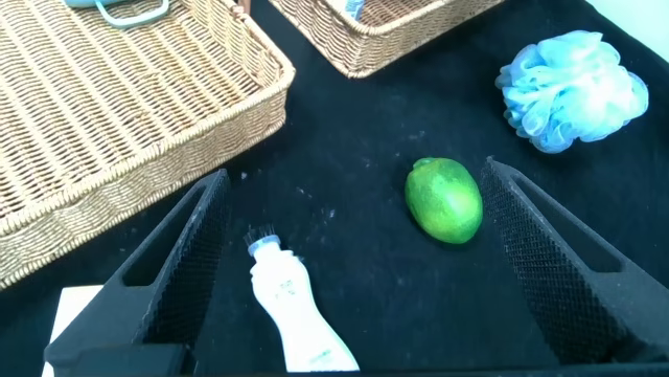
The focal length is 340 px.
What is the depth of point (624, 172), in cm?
42.5
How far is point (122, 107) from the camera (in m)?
0.318
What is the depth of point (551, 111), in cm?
36.5
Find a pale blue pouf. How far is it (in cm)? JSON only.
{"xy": [574, 89], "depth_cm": 35.2}
